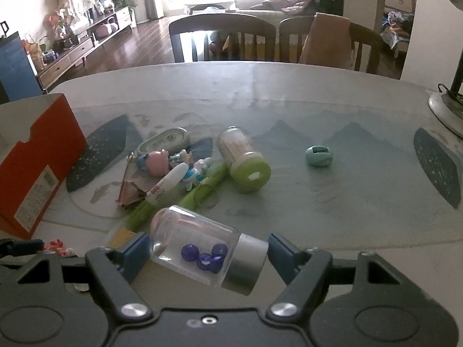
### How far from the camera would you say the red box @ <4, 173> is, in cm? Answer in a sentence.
The estimated depth of the red box @ <4, 173> from the camera is 24.2 cm.

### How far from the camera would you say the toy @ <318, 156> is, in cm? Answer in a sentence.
The estimated depth of the toy @ <318, 156> from the camera is 31.7 cm.

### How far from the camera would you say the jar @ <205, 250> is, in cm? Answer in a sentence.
The estimated depth of the jar @ <205, 250> from the camera is 13.5 cm.

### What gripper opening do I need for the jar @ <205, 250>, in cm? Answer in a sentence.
The jar @ <205, 250> measures 3.5 cm across.

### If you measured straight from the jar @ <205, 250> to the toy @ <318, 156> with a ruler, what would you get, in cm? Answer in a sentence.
distance from the jar @ <205, 250> to the toy @ <318, 156> is roughly 24.3 cm

